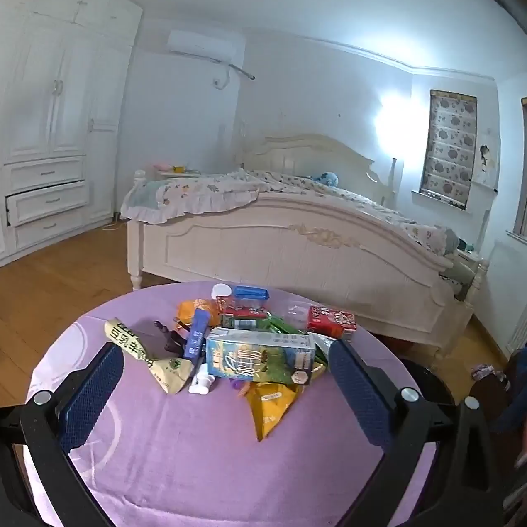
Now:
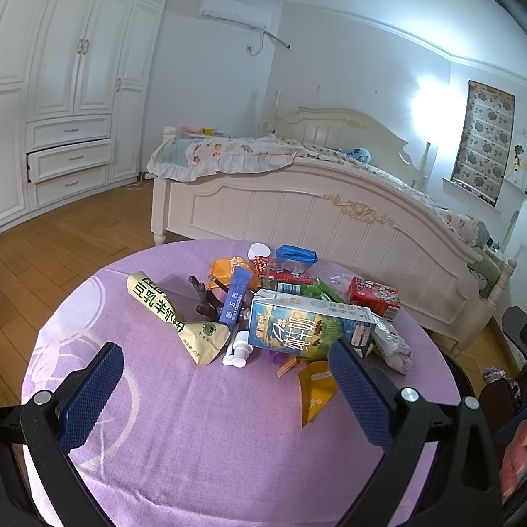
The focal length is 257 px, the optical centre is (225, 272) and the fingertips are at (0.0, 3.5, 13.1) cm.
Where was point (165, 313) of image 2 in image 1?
[138, 353]
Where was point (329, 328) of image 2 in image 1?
[274, 356]
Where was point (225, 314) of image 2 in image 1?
[189, 350]
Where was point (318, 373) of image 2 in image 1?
[268, 394]
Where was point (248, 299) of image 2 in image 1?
[207, 336]
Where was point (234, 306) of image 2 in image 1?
[196, 342]
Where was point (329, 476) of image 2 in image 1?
[289, 481]
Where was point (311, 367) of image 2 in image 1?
[260, 390]
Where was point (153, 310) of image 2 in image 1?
[127, 350]
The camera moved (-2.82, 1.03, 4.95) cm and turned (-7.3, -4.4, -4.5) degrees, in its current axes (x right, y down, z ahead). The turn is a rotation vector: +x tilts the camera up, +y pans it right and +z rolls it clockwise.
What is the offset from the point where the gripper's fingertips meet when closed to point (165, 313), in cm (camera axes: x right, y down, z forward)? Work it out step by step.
Same point in image 1: (138, 353)
Lens distortion: small
Corrected for the turn = (138, 353) rotated by (7.3, 4.4, 4.5) degrees = (157, 311)
Shift in x = 157 - 165 = -8 px, too small to triangulate
Depth by eye ≈ 26.1 cm
Right of the camera ≈ -6.2 cm
Down from the camera ≈ 4.3 cm
Offset = (right, down, depth) - fingertips = (-6.2, 4.3, 26.1) - (0.0, 3.5, 13.1) = (-6.2, 0.8, 13.0) cm
Between the fingers? no
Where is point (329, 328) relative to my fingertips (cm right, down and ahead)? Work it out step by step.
Same point in image 1: (274, 356)
Lens distortion: too large to triangulate
Depth by eye ≈ 21.6 cm
Right of the camera ≈ 9.5 cm
Down from the camera ≈ 5.1 cm
Offset = (right, down, depth) - fingertips = (9.5, 5.1, 21.6) - (0.0, 3.5, 13.1) = (9.5, 1.6, 8.5) cm
Between the fingers? no
